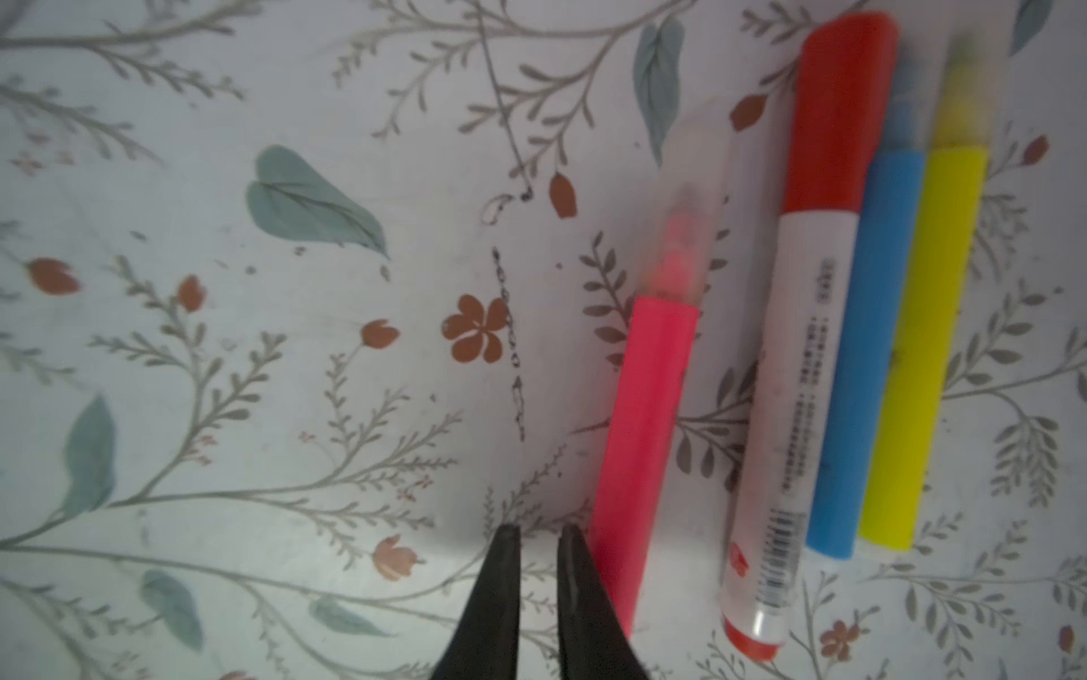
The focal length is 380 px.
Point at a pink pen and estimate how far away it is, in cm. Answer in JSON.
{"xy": [688, 192], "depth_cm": 9.5}
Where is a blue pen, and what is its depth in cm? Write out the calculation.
Pixel: (892, 190)
Edges: (851, 273), (904, 282)
Size in pixels = sqrt((904 - 851)^2 + (282 - 273)^2) = 54 px
Real size ≈ 1.3 cm
Depth = focal length * real size / size in pixels = 380 * 1.3 / 54 = 9.1 cm
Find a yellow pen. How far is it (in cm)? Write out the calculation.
Pixel: (975, 67)
Edges: (907, 269), (963, 280)
Size in pixels = sqrt((963 - 907)^2 + (280 - 269)^2) = 57 px
Real size ≈ 1.3 cm
Depth = focal length * real size / size in pixels = 380 * 1.3 / 57 = 8.7 cm
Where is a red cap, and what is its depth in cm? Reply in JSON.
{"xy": [847, 55], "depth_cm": 8.2}
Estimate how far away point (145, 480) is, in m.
0.090
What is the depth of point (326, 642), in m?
0.100
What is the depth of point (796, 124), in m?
0.089
